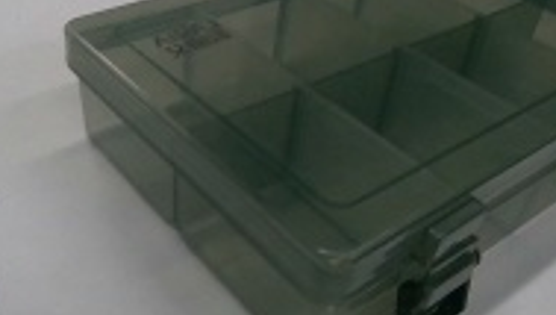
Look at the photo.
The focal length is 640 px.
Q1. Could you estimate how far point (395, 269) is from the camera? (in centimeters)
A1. around 16.0 centimetres

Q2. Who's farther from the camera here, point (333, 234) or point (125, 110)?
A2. point (125, 110)

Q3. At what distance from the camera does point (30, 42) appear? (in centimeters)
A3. around 28.7 centimetres

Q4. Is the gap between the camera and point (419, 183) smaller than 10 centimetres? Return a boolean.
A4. false

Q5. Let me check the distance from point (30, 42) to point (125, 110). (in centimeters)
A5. around 12.2 centimetres

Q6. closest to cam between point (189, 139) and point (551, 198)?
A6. point (189, 139)

